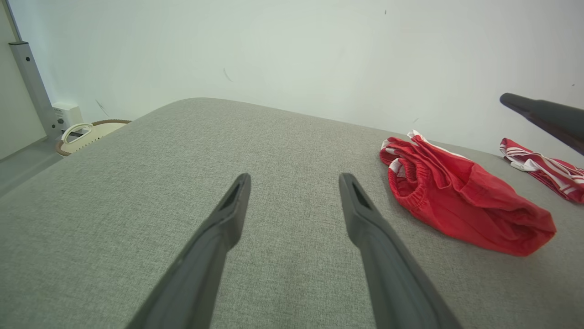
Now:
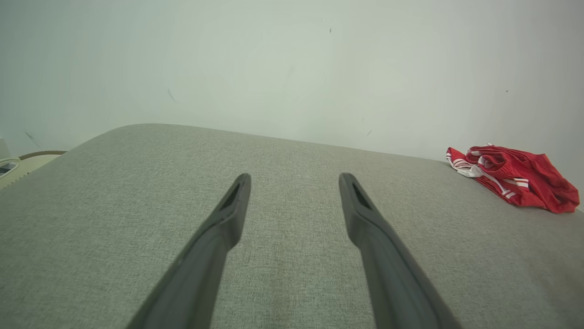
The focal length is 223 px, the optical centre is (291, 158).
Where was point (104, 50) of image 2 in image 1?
[168, 28]
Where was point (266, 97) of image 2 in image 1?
[314, 78]
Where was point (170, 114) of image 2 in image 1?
[223, 91]
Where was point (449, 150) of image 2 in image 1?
[503, 141]
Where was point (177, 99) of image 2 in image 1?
[230, 76]
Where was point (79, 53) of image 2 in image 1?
[146, 30]
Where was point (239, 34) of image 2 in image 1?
[293, 14]
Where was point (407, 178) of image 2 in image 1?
hidden
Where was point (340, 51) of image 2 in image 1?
[394, 33]
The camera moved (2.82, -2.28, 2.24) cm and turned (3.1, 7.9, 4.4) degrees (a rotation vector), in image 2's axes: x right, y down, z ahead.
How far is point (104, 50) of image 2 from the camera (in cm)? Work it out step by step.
Match in image 1: (168, 28)
Lens distortion: too large to triangulate
Estimated depth ≈ 50.9 cm
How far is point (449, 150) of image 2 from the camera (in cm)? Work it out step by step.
Match in image 1: (503, 141)
Lens distortion: too large to triangulate
Estimated depth ≈ 49.6 cm
